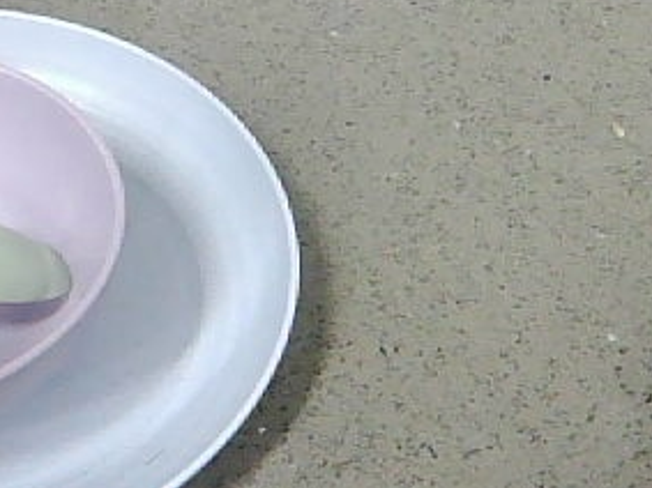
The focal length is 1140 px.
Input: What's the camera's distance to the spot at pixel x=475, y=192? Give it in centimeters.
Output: About 44 centimeters from the camera.
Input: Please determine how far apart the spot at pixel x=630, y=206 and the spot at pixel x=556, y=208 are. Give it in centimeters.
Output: Around 3 centimeters.
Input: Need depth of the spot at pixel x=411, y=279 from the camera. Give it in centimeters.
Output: Its depth is about 41 centimeters.
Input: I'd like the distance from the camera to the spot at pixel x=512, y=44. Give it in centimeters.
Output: The spot at pixel x=512, y=44 sits about 50 centimeters away.
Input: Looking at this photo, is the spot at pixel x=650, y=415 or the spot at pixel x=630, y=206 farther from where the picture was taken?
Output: The spot at pixel x=630, y=206, it's more distant.
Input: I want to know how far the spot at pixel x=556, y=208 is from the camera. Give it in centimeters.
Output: Close to 44 centimeters.
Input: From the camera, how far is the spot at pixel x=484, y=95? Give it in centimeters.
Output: Roughly 47 centimeters.
